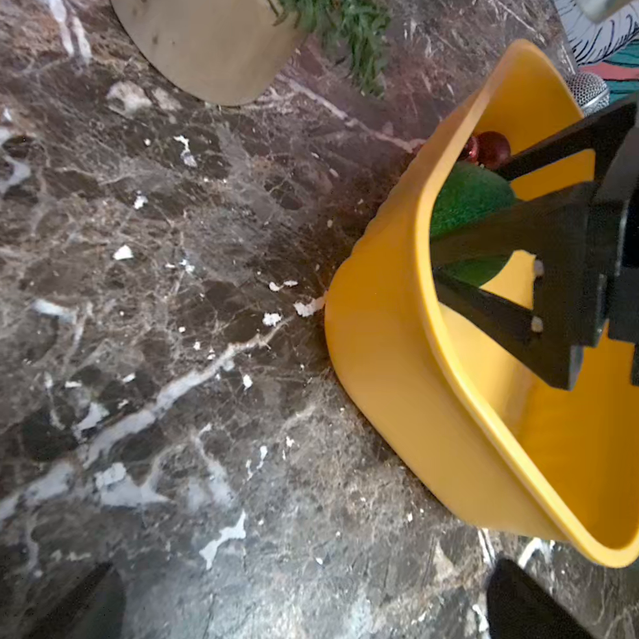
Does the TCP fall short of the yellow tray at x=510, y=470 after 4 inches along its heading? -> No
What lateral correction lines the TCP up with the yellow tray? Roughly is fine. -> 3 inches right
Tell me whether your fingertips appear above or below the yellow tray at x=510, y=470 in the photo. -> Below
